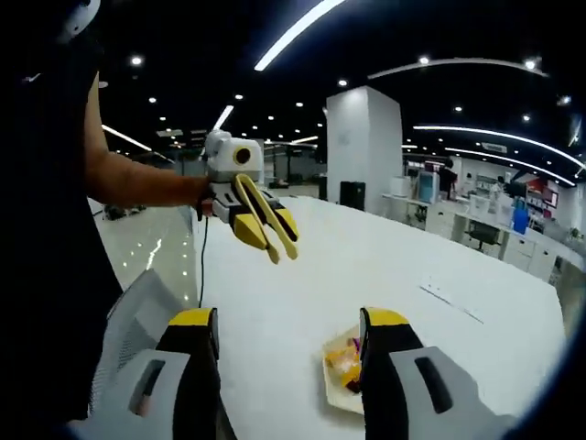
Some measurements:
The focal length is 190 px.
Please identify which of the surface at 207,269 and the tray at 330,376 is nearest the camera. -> The tray at 330,376
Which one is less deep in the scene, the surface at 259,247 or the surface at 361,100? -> The surface at 259,247
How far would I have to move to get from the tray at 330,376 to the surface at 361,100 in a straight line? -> 325.1cm
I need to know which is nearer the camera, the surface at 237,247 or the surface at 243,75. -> The surface at 237,247
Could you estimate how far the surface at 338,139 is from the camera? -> 303.1cm
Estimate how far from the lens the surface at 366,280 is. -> 53.2cm
